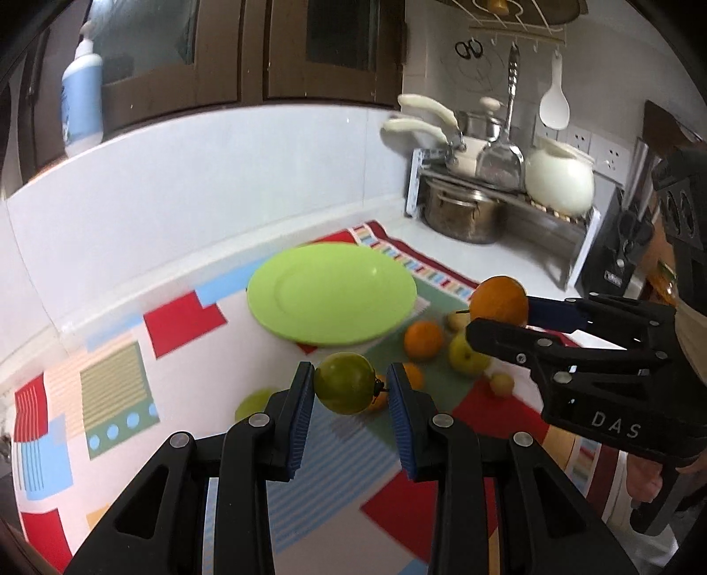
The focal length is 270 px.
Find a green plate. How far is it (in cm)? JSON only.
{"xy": [332, 301], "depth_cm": 34.8}
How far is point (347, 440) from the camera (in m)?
0.208
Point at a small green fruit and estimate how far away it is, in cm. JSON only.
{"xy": [346, 383], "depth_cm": 10.6}
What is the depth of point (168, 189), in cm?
26.8
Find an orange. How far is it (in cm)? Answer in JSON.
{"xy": [499, 299], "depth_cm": 13.2}
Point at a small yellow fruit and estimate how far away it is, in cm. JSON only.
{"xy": [502, 384], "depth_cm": 22.8}
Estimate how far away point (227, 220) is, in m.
0.353
